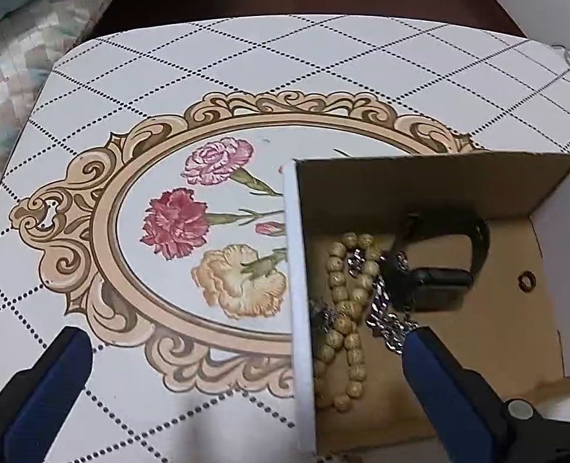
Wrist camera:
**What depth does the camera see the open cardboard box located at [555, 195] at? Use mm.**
196 millimetres.

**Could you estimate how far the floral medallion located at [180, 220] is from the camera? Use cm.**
22.9 centimetres.

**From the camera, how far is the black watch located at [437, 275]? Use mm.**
174 millimetres.

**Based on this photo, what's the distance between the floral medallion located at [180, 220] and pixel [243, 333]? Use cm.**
8.2 centimetres.

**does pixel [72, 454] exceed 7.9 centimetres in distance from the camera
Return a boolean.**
True

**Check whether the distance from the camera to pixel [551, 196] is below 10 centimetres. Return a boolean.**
False

